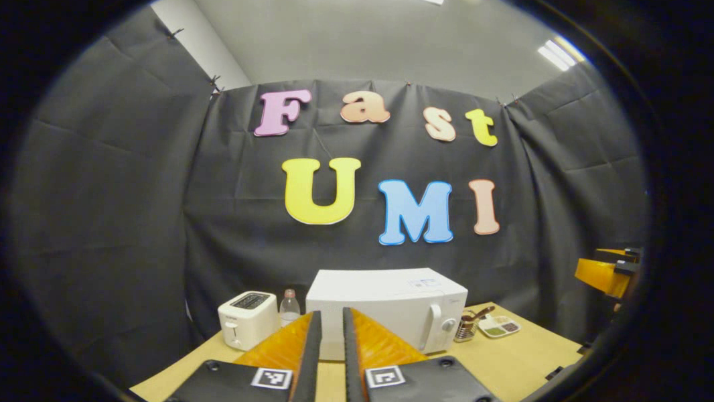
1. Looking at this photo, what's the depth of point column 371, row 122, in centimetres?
106 cm
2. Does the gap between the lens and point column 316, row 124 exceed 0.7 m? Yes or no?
yes
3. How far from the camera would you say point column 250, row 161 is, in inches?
36 in
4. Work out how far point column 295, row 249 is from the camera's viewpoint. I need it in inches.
34 in
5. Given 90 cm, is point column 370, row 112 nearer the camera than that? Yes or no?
no
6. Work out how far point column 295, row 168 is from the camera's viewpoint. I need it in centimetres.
94 cm
